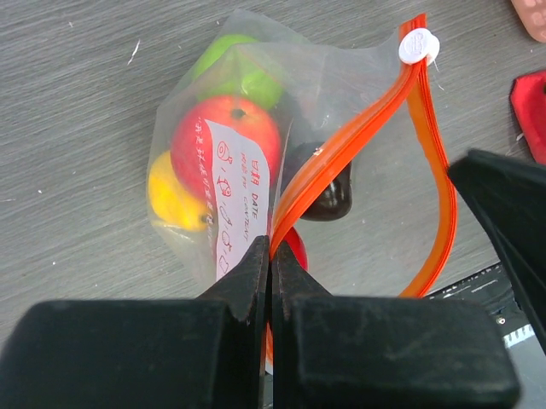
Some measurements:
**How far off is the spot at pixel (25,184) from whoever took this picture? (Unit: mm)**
312 millimeters

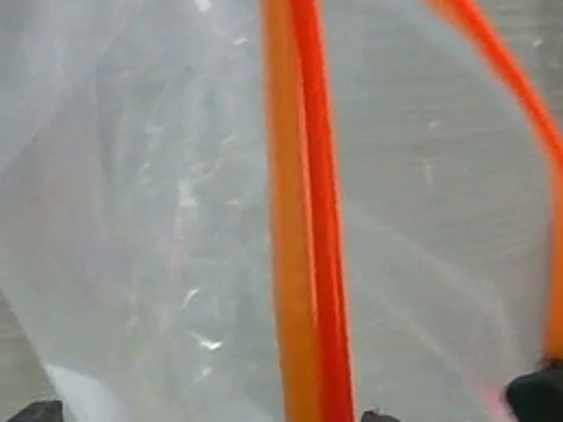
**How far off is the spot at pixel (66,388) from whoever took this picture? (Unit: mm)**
321 millimeters

